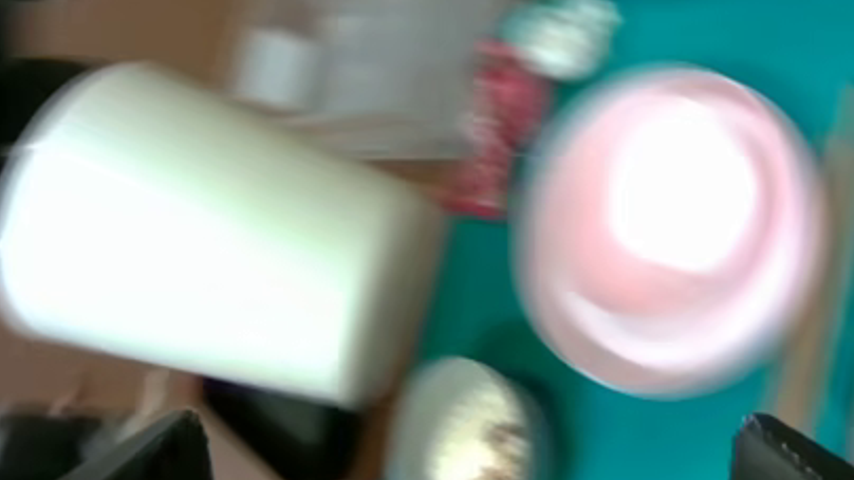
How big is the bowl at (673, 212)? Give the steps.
True size ≈ 18.5 cm
Opposite edges: (595, 379), (741, 86)
Apparent size = √((741 - 595)² + (379 - 86)²) = 327 px
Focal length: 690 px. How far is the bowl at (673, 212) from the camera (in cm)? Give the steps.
Distance = focal length × true size / apparent size = 690 × 18.5 / 327 = 39.0 cm
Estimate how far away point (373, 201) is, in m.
0.17
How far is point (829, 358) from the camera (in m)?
0.32
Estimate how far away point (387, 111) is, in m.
0.68
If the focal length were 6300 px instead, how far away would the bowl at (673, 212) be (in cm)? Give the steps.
Distance = focal length × true size / apparent size = 6300 × 18.5 / 327 = 356.4 cm
